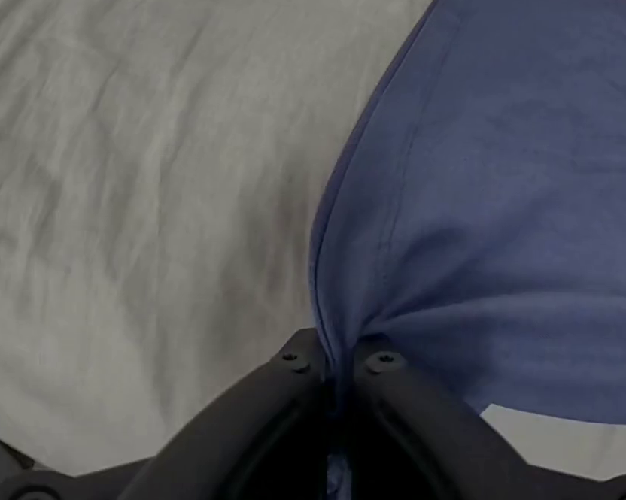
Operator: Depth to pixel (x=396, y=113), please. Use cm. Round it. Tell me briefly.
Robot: Around 18 centimeters.
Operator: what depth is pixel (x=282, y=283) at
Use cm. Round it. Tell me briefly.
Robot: Roughly 17 centimeters.
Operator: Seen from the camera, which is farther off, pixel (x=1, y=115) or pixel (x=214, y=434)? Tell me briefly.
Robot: Pixel (x=1, y=115) lies farther out.
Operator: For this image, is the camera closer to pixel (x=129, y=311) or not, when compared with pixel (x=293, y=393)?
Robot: no
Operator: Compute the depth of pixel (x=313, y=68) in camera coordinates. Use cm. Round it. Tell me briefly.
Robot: It's 21 centimeters away.
